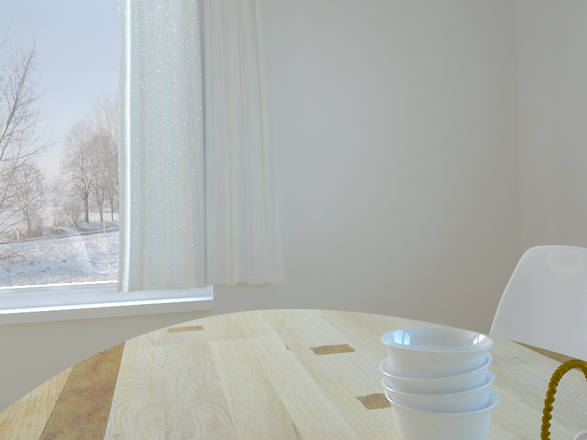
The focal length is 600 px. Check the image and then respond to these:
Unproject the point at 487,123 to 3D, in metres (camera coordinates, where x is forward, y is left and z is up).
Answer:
(3.26, -1.06, 0.53)

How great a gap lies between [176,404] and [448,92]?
258cm

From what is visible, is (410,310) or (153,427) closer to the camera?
(153,427)

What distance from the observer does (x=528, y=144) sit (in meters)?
3.22

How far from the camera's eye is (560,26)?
2897mm

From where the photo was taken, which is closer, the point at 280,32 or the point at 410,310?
the point at 280,32

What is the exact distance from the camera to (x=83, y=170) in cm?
291

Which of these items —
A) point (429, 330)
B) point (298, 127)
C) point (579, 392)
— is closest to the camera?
point (429, 330)

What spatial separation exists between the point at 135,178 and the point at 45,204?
1.56 ft

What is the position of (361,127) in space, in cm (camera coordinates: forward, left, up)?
(311, -36, 48)

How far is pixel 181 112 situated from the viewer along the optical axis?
281 centimetres

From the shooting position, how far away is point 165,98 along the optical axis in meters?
2.79

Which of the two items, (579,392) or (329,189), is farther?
(329,189)

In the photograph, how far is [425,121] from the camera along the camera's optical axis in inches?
125

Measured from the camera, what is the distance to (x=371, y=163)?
313 cm

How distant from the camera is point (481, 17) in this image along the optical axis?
322 cm

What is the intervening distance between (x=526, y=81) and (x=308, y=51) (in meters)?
1.20

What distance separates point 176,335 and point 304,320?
1.12 feet

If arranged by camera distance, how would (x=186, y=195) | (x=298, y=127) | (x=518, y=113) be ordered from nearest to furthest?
(x=186, y=195), (x=298, y=127), (x=518, y=113)

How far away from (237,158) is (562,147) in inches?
63.1

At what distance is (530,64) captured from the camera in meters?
3.16

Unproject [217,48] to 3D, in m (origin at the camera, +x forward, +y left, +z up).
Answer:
(2.86, 0.37, 0.83)

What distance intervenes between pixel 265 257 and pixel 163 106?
2.85 ft
